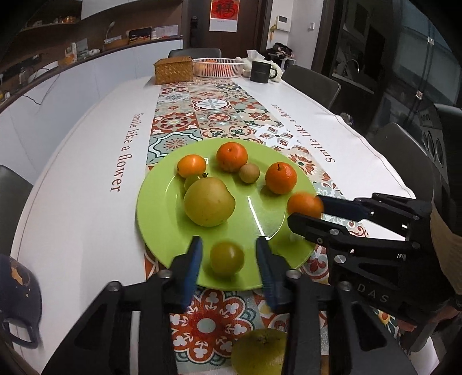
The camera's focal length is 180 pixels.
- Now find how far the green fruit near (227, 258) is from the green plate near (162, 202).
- Somewhere around 4.4 inches.
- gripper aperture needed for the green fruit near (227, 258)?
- Somewhere near 1.0 inches.
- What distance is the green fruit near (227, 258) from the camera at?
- Looks like 4.6 inches.
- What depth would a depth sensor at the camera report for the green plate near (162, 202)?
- Close to 7.5 inches.
